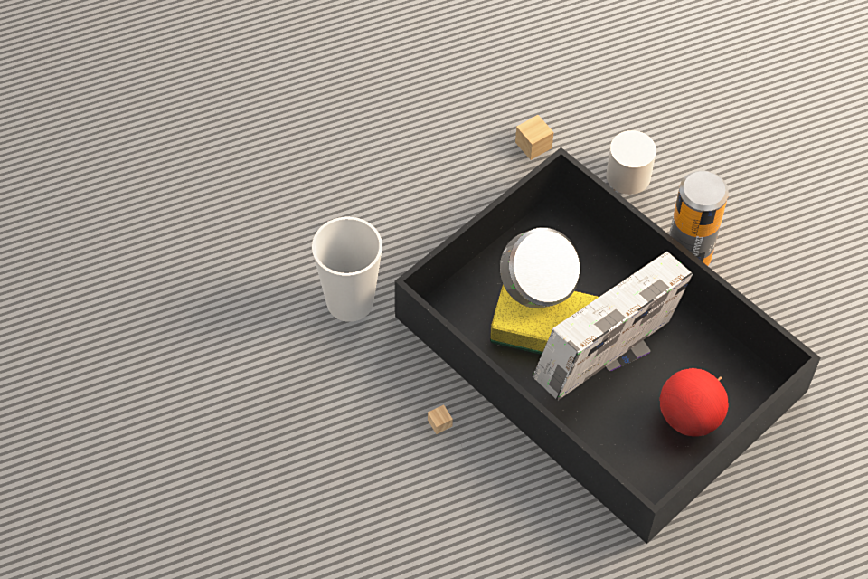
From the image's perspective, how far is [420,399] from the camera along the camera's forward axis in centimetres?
193.2

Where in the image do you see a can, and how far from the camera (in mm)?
(540,268), 1916 mm

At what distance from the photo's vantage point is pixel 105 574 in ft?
5.97

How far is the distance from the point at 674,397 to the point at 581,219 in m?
0.28

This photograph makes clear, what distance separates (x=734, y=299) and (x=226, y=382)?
22.00 inches

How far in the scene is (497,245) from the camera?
6.675 ft

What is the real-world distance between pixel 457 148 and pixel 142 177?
1.218ft

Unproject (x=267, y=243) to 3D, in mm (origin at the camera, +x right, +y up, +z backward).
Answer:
(-191, 52, -2036)

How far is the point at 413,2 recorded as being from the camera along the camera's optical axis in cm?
223.0

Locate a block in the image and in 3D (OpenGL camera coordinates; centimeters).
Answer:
[439, 419], at (0.6, -13.9, -190.0)

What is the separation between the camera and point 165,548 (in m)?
1.84

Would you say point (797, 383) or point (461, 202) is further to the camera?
point (461, 202)

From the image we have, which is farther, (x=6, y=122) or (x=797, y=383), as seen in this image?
(x=6, y=122)

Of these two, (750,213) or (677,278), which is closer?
(677,278)

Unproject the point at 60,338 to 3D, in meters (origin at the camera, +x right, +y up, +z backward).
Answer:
(-0.413, -0.054, -1.966)

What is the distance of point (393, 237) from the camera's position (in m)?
2.04

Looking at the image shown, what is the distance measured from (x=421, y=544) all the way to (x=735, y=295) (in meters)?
0.43

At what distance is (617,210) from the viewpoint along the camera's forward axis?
2.00 m

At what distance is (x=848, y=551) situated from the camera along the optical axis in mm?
1843
